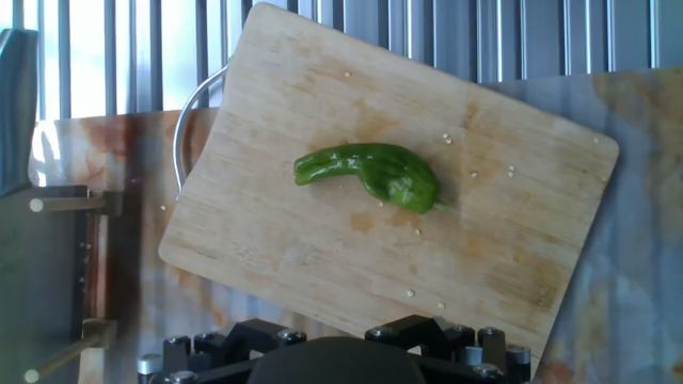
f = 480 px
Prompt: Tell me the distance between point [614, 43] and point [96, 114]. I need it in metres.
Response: 0.462 m

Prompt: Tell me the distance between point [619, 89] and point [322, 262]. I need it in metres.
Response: 0.304 m

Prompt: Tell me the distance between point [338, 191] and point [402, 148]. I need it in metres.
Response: 0.066 m

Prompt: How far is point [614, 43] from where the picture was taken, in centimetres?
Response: 43.1 cm

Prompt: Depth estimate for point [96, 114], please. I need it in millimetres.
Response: 424 mm

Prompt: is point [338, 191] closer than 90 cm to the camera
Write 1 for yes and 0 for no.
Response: 1

